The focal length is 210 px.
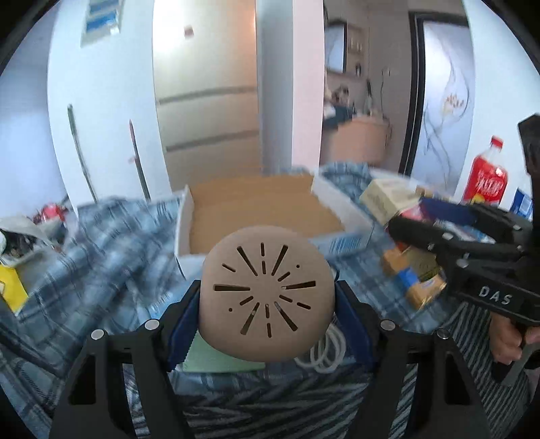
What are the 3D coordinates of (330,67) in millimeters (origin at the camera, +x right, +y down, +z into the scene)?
(562, -1495, 1450)

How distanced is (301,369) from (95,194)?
1764 millimetres

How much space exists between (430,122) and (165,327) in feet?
7.197

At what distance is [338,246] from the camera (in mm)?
249

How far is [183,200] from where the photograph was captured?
28.7 centimetres

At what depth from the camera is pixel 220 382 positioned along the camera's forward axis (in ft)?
0.420

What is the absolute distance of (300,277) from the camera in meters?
0.108

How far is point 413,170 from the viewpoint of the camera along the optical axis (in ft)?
5.435

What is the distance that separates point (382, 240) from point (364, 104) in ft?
6.789

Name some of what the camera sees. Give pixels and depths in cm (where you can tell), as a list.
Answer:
- white cable (327, 348)
- red bottle (486, 176)
- open cardboard box (257, 209): 34.7 cm

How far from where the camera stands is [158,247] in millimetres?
267

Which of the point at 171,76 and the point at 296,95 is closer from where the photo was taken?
the point at 171,76

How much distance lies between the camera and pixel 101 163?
109.7 cm

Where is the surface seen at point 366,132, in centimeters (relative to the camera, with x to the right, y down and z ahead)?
(78.3, -77.7, 143.4)

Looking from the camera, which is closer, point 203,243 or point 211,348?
point 211,348

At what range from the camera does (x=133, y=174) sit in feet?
4.165

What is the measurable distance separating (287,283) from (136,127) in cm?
155.9

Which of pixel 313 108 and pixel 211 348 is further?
pixel 313 108
